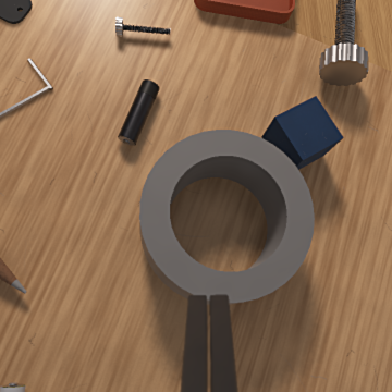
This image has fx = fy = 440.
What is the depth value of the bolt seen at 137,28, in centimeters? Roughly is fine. Its depth is about 35 centimeters.
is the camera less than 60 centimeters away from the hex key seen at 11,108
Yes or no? Yes.
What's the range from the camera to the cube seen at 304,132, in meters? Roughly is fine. The depth is 0.31 meters.
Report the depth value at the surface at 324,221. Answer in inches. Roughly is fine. Roughly 13 inches.
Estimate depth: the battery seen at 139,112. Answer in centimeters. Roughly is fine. The battery seen at 139,112 sits about 33 centimeters away.
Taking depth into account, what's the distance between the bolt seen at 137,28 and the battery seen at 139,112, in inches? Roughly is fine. I'd say 3 inches.
